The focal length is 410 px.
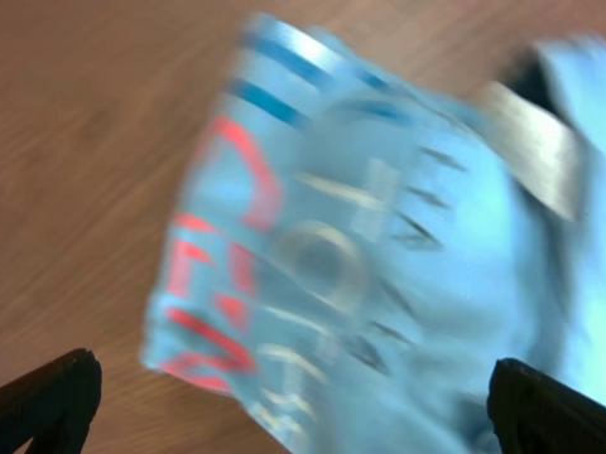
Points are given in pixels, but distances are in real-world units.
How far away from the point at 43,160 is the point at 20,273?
70 millimetres

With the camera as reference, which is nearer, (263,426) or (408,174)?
(408,174)

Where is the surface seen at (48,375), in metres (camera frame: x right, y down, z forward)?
(-0.049, 0.028, 0.077)

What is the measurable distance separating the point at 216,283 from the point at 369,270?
83mm

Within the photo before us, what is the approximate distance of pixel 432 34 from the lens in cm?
20.2

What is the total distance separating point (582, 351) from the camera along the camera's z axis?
203 millimetres

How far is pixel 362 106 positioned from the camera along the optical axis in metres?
0.205

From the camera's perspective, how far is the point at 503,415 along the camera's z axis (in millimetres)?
91

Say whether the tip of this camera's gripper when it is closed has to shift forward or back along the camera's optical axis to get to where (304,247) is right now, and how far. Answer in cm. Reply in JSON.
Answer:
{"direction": "forward", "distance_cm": 11.8}

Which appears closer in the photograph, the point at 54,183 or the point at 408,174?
the point at 408,174

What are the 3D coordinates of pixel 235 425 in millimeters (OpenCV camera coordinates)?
(-40, 116, 238)

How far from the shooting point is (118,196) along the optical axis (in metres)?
0.230

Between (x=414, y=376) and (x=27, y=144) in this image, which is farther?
(x=27, y=144)

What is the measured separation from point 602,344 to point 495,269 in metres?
0.066

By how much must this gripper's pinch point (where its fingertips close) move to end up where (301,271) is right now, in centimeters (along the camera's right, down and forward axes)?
(0.1, -1.1, 11.9)

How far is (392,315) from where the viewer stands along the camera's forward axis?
0.683 ft

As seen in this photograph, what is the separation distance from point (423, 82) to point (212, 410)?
21.5 cm

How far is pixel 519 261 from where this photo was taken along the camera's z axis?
202 millimetres

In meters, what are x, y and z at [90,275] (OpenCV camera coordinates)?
(-0.125, 0.029, 0.237)

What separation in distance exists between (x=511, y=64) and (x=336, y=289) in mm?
140

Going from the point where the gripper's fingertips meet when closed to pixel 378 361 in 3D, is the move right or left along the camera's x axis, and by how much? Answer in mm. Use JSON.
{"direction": "right", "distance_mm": 41}

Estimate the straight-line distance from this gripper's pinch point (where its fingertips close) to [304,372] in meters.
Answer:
0.130

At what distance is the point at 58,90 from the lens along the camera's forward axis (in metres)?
0.226

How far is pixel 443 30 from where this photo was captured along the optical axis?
0.660 ft

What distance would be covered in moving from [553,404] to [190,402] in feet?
0.699
